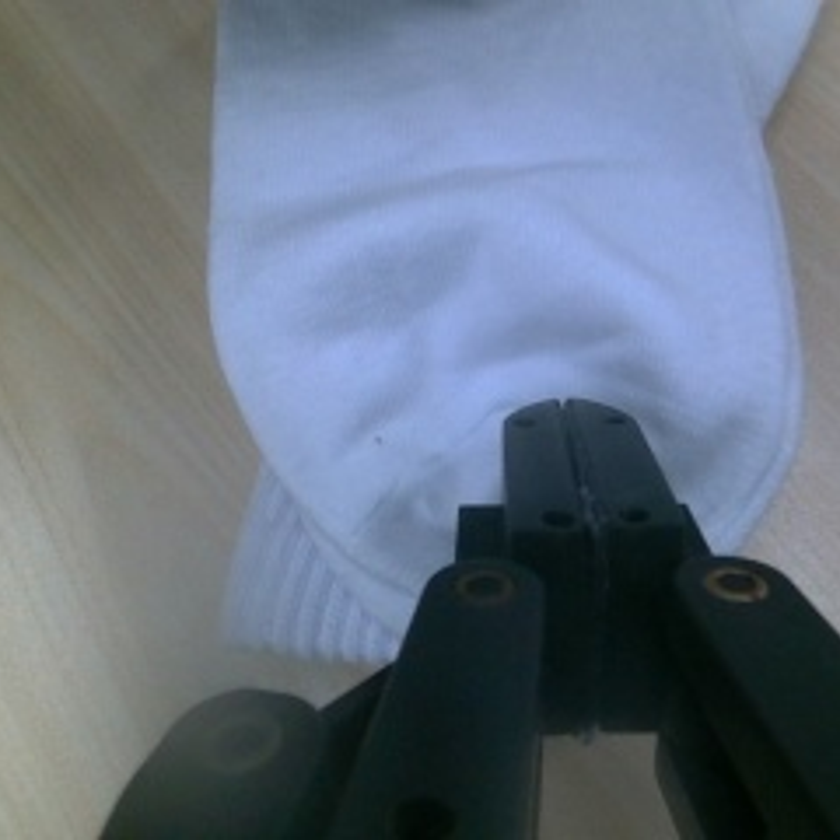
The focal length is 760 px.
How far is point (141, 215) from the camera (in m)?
0.14
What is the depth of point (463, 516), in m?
0.08
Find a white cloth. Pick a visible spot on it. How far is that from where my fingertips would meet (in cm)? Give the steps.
Where the fingertips would meet: at (556, 463), depth ~ 11.2 cm
White cloth: at (498, 243), depth ~ 11.9 cm
Ahead = object depth - fingertip depth = 11.9 - 11.2 = 0.7 cm
Right of the fingertips ~ -0.8 cm
Down from the fingertips ~ -3.4 cm
Distance = sqrt(ahead**2 + right**2 + down**2) = sqrt(0.7**2 + (-0.8)**2 + (-3.4)**2) = 3.6 cm
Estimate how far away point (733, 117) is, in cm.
12.3
